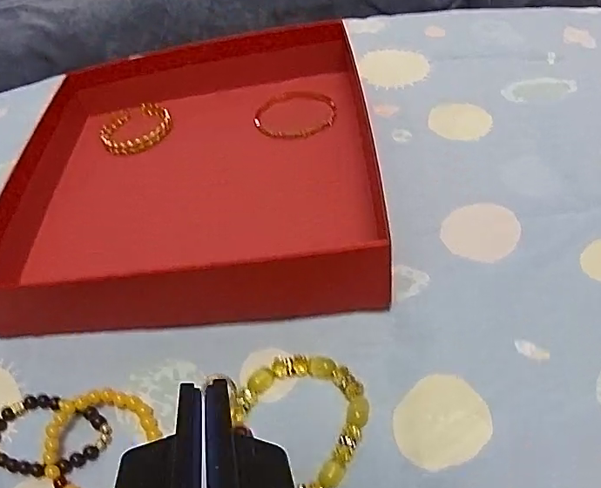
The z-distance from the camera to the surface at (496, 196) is 32.0 centimetres.
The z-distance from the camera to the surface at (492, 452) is 21.8 centimetres.
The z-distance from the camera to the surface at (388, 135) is 37.2 centimetres.
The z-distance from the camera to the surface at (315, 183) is 34.8 centimetres.
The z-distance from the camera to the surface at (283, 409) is 24.8 centimetres.
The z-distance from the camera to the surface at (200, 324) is 28.4 centimetres.
